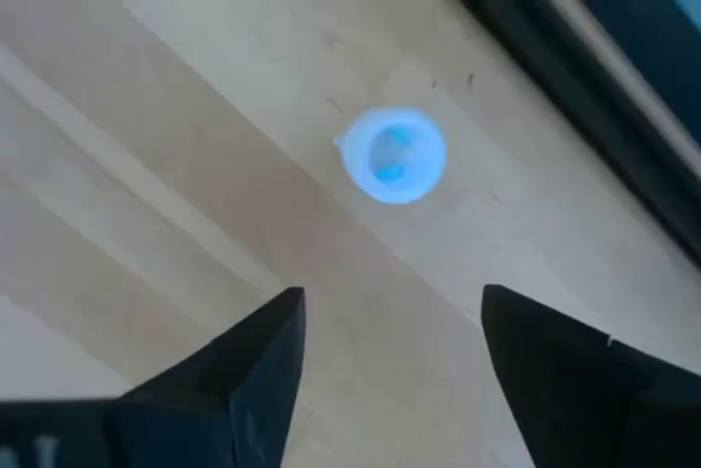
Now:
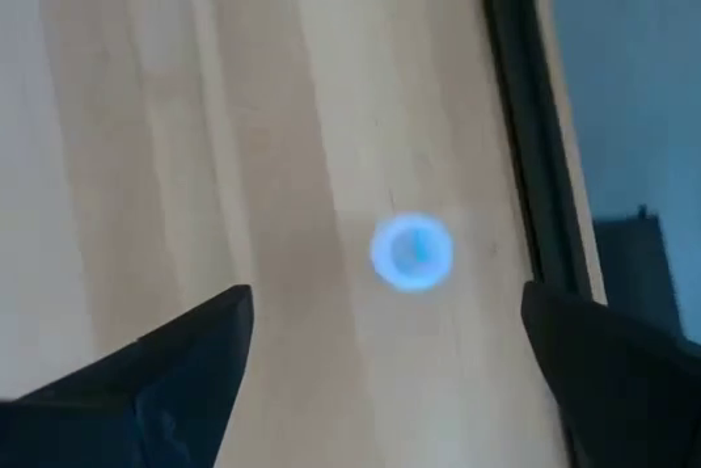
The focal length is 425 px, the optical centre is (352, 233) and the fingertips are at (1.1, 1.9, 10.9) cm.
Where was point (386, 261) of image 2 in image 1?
[368, 177]
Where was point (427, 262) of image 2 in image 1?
[414, 167]
